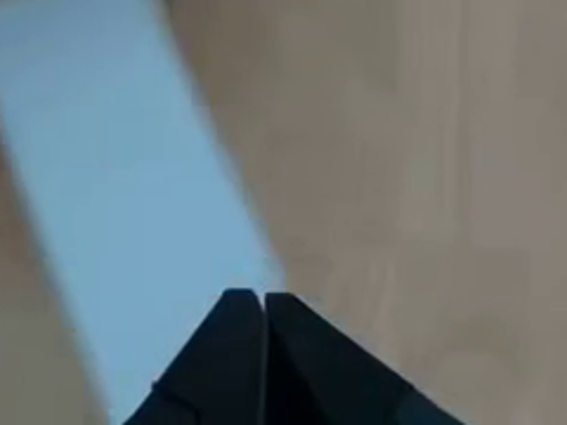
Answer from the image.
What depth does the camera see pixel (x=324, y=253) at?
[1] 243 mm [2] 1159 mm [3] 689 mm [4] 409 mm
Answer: 1
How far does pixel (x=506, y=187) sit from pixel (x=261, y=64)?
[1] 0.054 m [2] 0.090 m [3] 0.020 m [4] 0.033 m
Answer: 2
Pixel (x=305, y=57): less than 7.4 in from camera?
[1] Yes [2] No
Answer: 2
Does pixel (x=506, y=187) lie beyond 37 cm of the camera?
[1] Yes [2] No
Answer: 2
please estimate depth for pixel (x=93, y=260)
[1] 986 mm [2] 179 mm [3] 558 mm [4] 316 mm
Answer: 2
